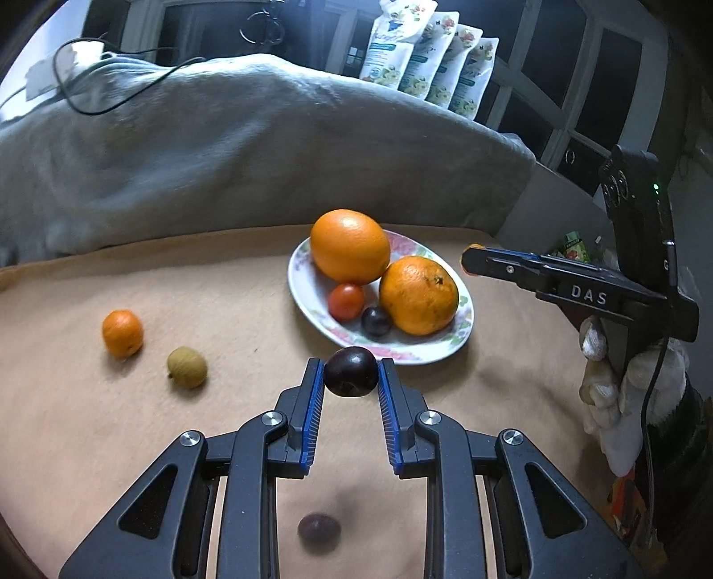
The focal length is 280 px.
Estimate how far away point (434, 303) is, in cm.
21.1
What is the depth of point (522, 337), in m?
0.280
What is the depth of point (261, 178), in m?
0.230
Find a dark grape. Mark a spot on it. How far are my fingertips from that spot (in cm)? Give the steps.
Where the fingertips would meet: pixel (351, 368), depth: about 13.1 cm
Dark grape: pixel (351, 372), depth: about 11.1 cm
Ahead = object depth - fingertip depth = 11.1 - 13.1 = -2.0 cm
Right of the fingertips: about 0.0 cm
Down from the fingertips: about -0.3 cm
Distance = sqrt(ahead^2 + right^2 + down^2) = sqrt((-2.0)^2 + 0.0^2 + (-0.3)^2) = 2.0 cm
